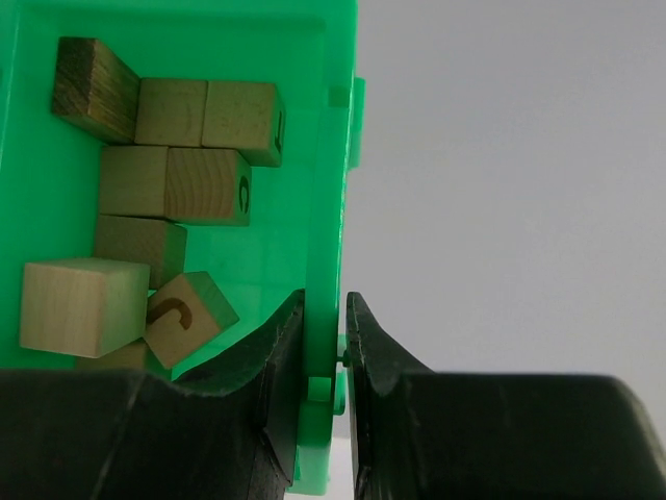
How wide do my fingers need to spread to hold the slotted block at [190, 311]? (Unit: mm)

36 millimeters

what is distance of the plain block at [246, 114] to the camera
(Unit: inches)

6.6 inches

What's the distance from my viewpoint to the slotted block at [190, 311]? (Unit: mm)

165 millimeters

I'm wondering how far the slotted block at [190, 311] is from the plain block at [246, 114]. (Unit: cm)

8.3 centimeters

